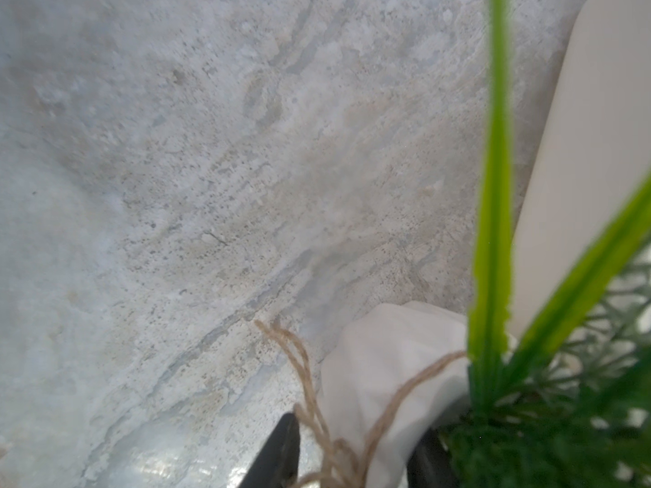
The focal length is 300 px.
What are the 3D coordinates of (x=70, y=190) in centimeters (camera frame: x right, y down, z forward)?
(-10.5, -2.1, 13.7)

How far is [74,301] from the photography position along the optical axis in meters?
0.136

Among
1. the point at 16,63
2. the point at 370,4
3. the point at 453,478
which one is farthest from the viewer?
the point at 370,4

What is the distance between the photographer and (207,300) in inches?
5.64

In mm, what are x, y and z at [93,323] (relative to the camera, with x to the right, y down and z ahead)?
(-97, 32, 137)

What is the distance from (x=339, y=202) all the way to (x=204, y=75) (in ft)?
0.266

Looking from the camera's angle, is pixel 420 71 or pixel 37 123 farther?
pixel 420 71

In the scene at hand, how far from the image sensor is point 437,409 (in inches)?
3.00

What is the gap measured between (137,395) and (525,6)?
27.6 cm

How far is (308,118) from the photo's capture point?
15.1 centimetres

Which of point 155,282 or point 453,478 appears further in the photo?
point 155,282

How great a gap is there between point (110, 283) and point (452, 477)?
14.4 centimetres

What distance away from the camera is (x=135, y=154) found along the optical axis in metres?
0.140

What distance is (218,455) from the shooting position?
14.3 centimetres

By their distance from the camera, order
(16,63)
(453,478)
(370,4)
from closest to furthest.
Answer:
(453,478) < (16,63) < (370,4)

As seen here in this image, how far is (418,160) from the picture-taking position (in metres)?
0.158

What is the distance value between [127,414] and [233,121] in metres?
0.130

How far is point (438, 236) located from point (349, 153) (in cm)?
6.3

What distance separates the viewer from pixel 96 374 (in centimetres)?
13.7

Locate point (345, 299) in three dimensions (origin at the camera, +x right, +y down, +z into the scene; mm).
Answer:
(10, 26, 152)

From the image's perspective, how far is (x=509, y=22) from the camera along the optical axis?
0.548ft

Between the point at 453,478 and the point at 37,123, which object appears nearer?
the point at 453,478

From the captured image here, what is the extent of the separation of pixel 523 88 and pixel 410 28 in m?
0.074
